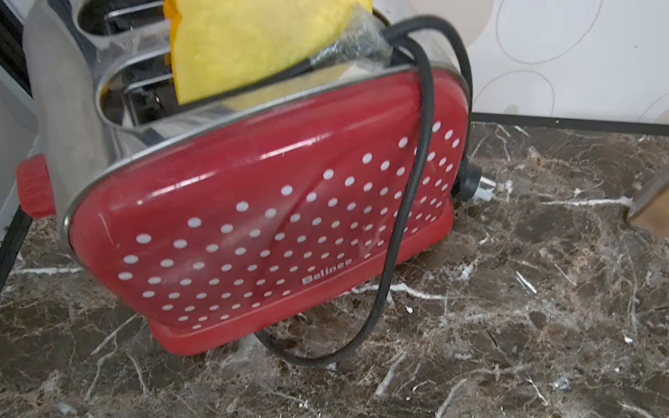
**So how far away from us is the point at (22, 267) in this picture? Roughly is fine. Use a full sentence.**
The point at (22, 267) sits 39 centimeters from the camera.

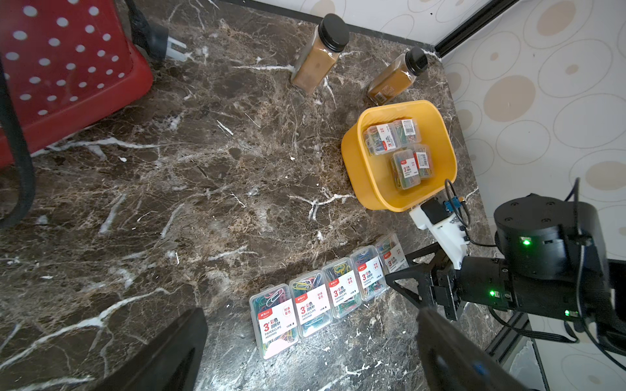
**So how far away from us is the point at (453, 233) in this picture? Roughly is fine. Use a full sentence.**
The point at (453, 233) sits 30 centimeters from the camera.

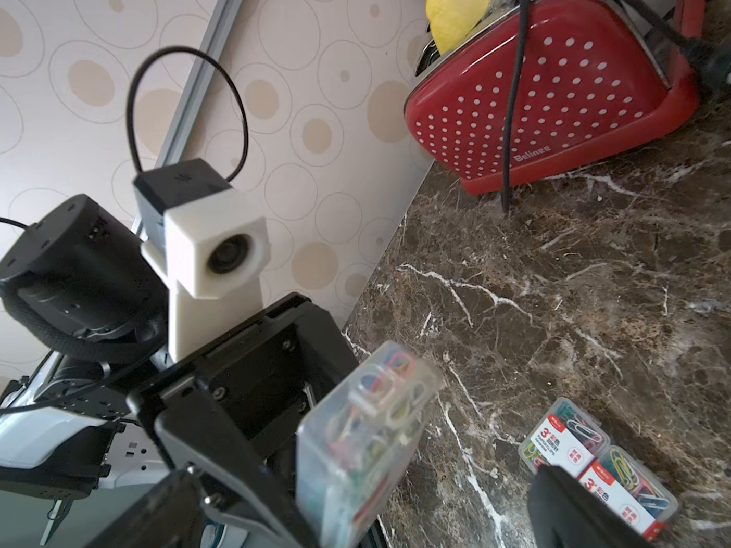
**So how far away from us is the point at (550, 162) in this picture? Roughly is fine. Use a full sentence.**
The point at (550, 162) sits 42 centimeters from the camera.

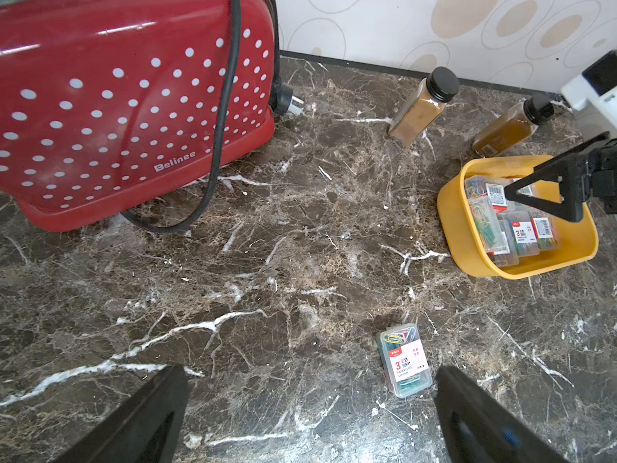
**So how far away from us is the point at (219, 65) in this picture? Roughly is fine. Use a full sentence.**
The point at (219, 65) sits 21 centimeters from the camera.

